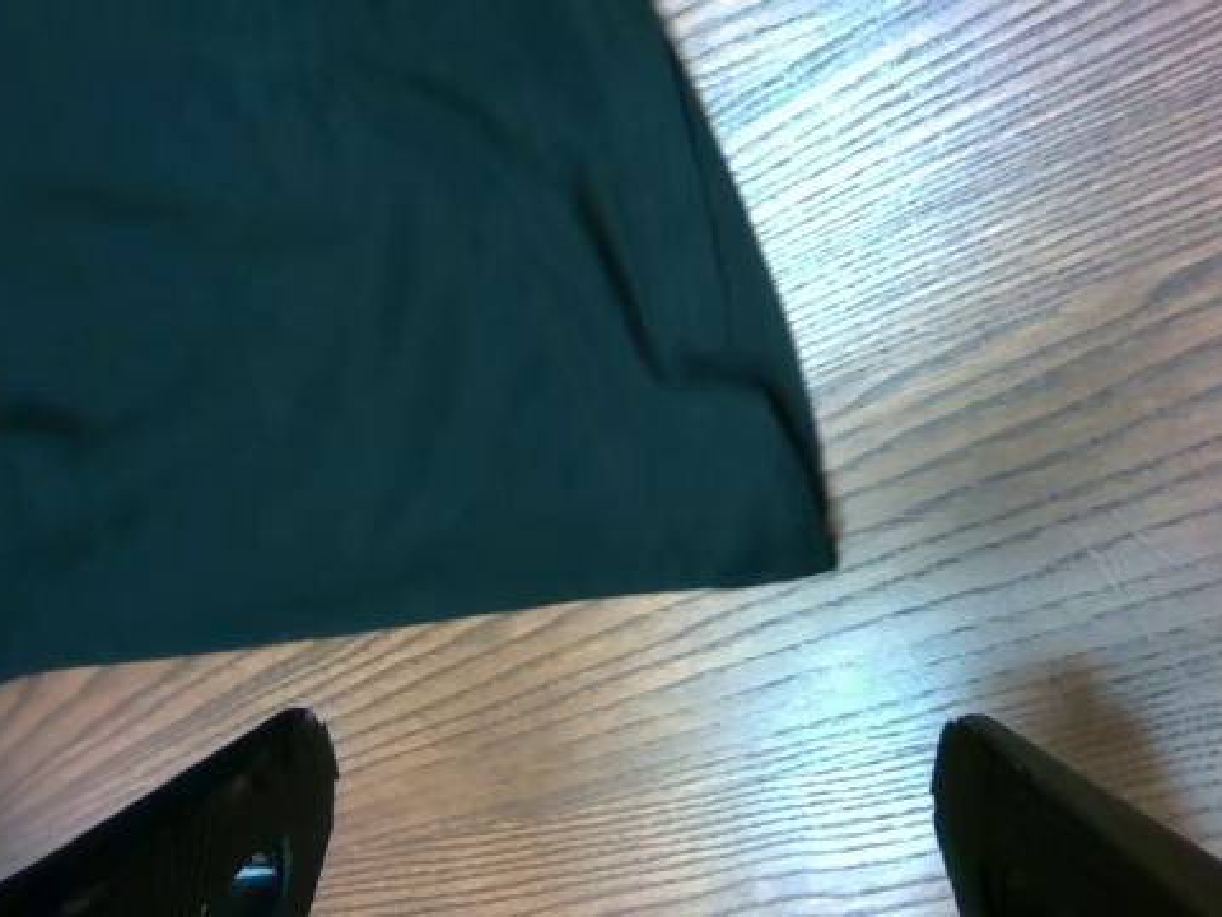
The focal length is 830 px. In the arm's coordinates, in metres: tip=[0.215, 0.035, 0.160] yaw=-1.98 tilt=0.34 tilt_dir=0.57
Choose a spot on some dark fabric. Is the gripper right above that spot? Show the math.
Dark fabric: pixel (309, 345)
Going straight down, the gripper lands at: (793, 443)
Error right in the image ≈ -0.174 m
Error up in the image ≈ 0.025 m
Image right, in the arm's axes = (cos(yaw), sin(yaw)) = (cos(-1.98), sin(-1.98)) = (-0.398, -0.917)
Image up, in the arm's axes = (-sin(yaw), cos(yaw)) = (0.917, -0.398)
Move = error right × image right + error up × image up = -0.174 × (-0.398, -0.917) + 0.025 × (0.917, -0.398) = (0.092, 0.150) m
Target = tip + move = (0.215, 0.035) + (0.092, 0.150) = (0.307, 0.185) m
Length of the move = √(0.092² + 0.150²) = 0.176 m
Lined up (within 0.02 m)? 0.176 ≥ 0.02, so no
